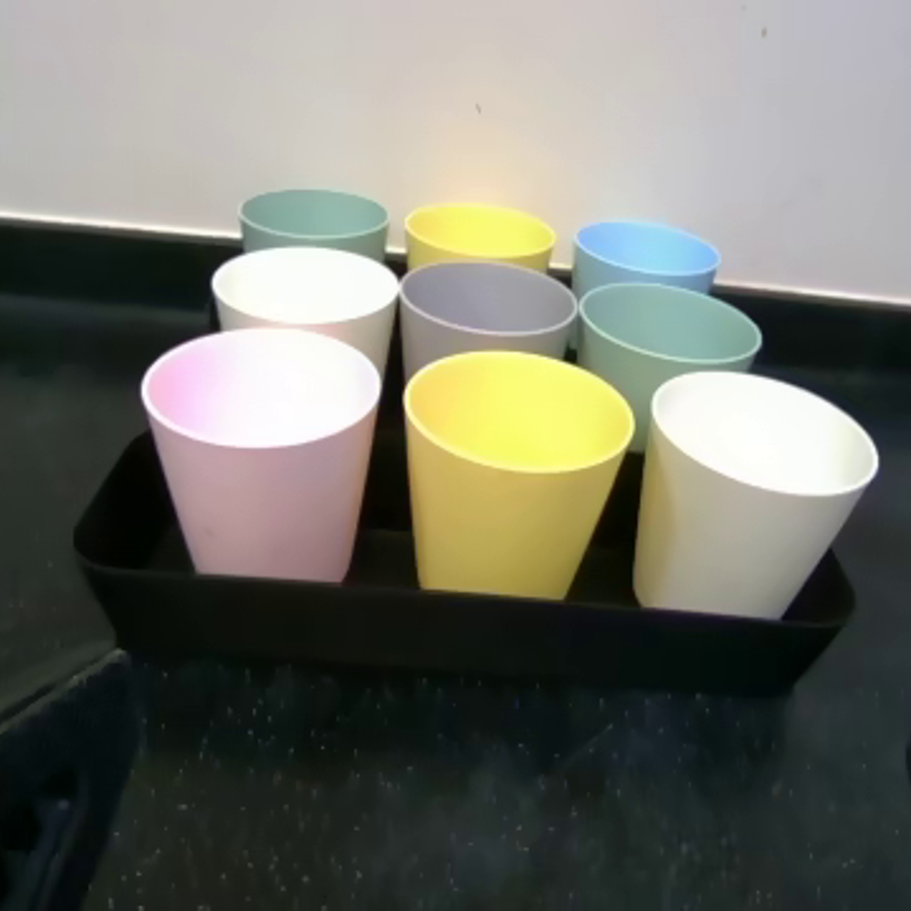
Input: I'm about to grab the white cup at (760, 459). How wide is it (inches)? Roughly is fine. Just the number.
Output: 3
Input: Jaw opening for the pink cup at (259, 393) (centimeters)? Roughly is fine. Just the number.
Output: 6
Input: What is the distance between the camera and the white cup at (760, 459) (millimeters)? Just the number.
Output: 307
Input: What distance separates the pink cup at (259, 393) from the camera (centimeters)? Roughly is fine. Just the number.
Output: 30
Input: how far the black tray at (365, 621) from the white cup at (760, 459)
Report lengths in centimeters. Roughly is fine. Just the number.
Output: 16
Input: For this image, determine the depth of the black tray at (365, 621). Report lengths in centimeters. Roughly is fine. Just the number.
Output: 27
